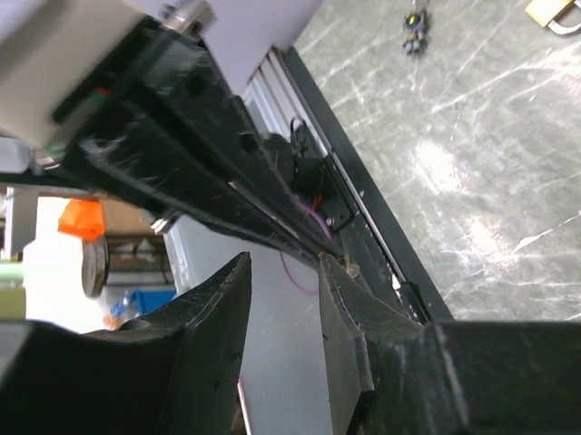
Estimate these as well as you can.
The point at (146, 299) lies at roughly 199.6 cm from the camera.
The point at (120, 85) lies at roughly 11.5 cm from the camera.
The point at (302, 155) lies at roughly 60.7 cm from the camera.
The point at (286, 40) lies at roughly 69.3 cm from the camera.
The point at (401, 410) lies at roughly 4.4 cm from the camera.
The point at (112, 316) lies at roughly 196.8 cm from the camera.
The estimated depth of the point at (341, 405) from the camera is 7.8 cm.
